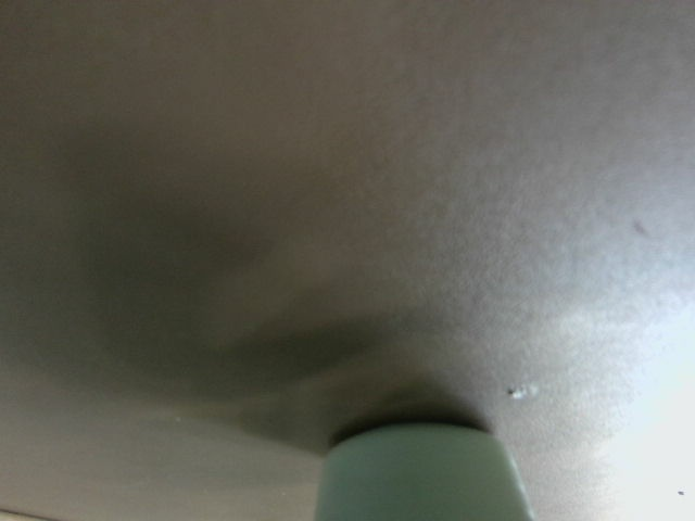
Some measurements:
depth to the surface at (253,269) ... 86 millimetres
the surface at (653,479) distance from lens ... 191 millimetres
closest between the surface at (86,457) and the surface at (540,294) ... the surface at (540,294)
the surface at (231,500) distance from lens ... 210 millimetres
